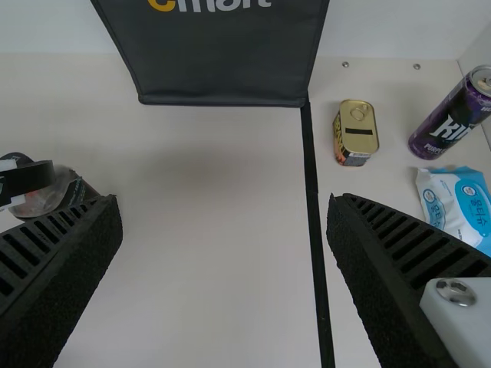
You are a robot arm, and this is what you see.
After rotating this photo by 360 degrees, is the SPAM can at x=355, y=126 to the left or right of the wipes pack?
left
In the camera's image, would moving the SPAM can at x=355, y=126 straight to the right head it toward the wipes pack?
yes
